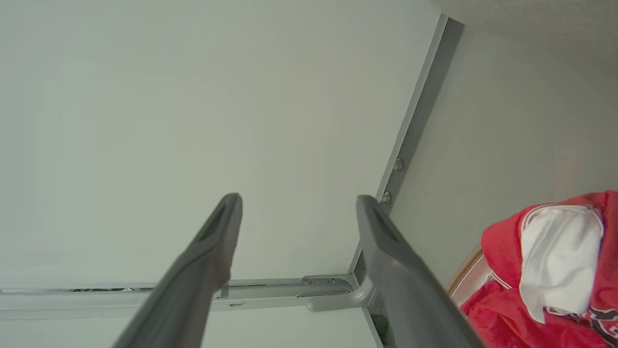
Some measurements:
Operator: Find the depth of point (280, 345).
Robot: 69.9 cm
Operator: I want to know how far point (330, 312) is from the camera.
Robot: 80.3 cm
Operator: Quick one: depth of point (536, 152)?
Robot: 47.9 cm
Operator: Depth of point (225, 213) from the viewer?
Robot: 9.6 cm
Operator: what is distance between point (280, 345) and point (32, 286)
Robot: 68.6 cm
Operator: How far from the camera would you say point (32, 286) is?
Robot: 69.9 cm
